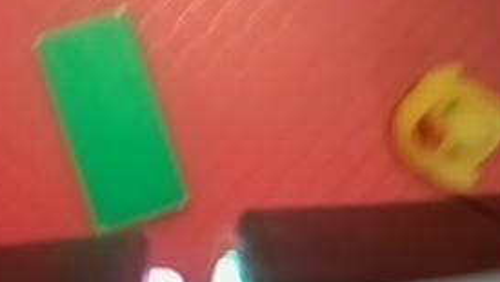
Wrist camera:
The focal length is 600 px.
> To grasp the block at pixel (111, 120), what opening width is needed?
around 3.0 cm
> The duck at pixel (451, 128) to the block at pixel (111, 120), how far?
around 10.6 cm
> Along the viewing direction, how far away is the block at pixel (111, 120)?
around 18.1 cm
